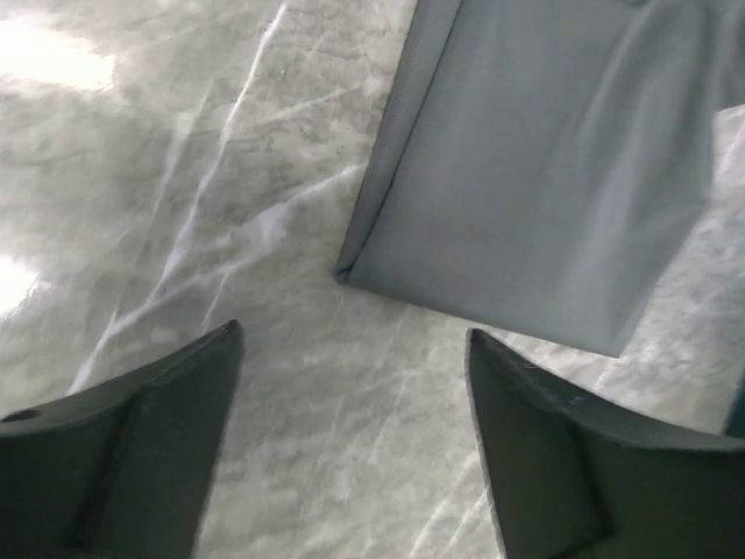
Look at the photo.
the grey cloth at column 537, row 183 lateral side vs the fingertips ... right
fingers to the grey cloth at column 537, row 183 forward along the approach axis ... 0.106 m
